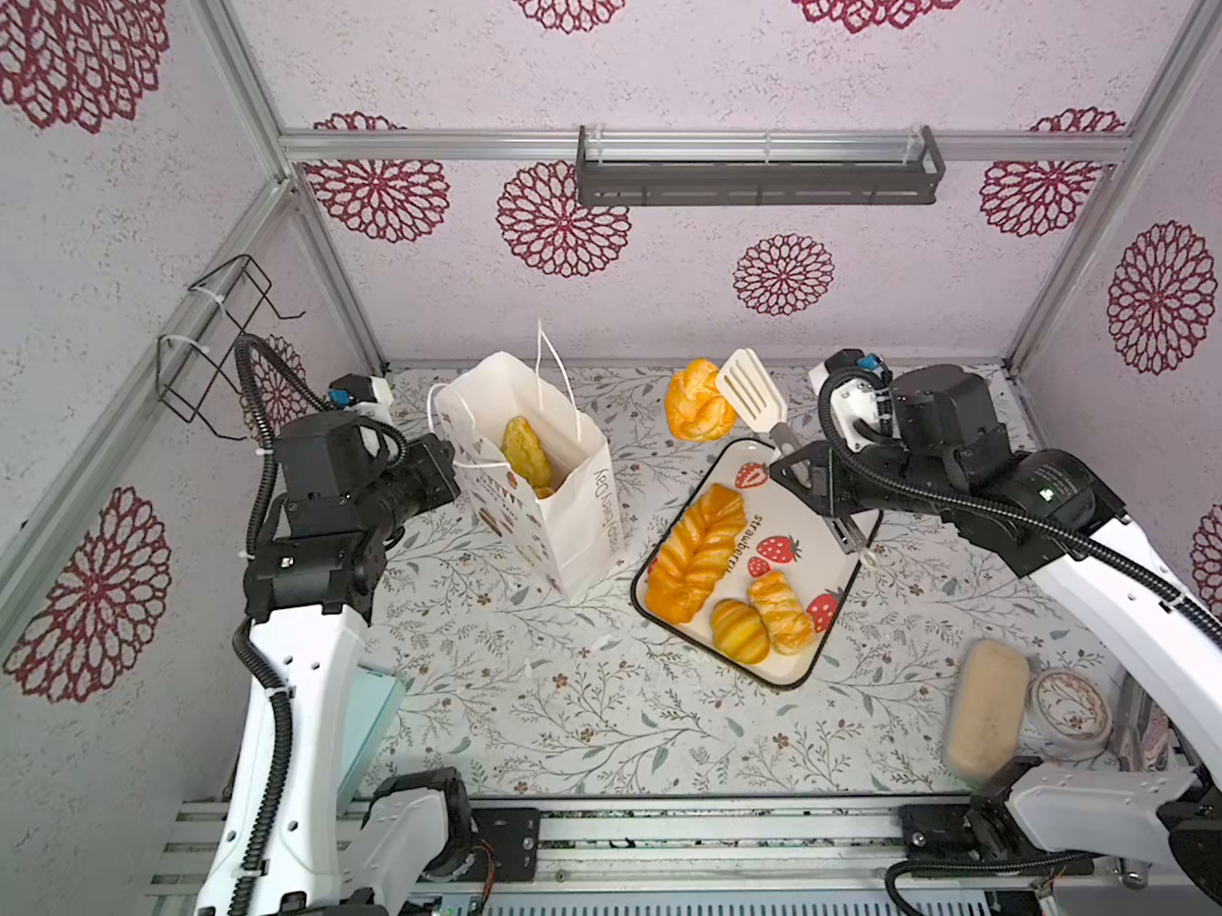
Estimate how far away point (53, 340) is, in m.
0.621
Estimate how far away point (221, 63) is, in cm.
84.2
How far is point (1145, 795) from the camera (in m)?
0.513
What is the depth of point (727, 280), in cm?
115.6
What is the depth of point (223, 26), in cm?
81.2
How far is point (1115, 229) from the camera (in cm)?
102.3
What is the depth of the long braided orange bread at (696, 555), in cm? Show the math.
Real size: about 22.5 cm
Edge pixels: (657, 621), (734, 489)
Size in the image = sqrt((734 - 657)^2 + (621 - 489)^2) = 153 px
Focal length: about 680 px
Distance = focal length * real size / size in the image = 680 * 22.5 / 153 = 100.0 cm
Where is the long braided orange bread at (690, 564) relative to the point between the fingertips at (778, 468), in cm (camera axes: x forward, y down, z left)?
26.5, 15.0, 8.0
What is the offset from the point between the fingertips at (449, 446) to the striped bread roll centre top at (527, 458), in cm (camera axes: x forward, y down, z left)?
21.0, 2.2, -4.2
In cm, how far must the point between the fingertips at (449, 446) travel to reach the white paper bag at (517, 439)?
21.9
